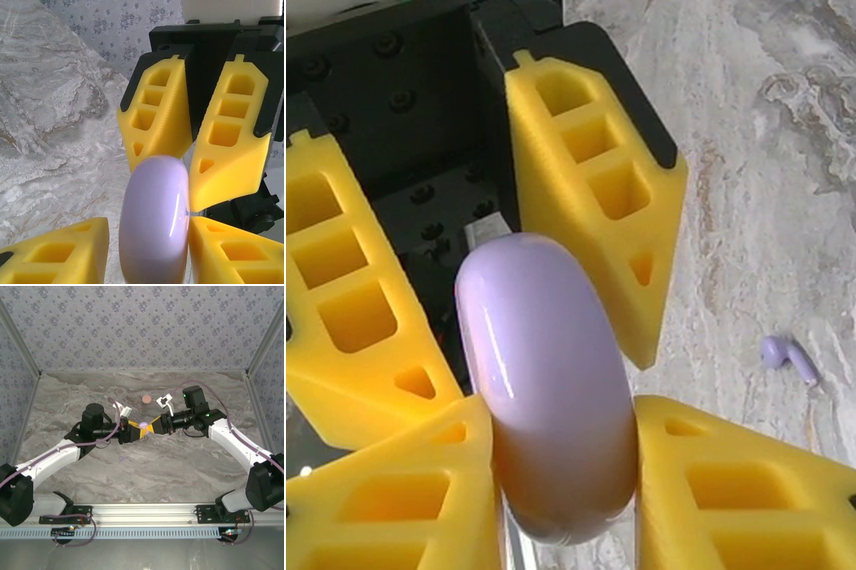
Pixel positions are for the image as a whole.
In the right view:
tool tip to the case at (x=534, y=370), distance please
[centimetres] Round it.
2
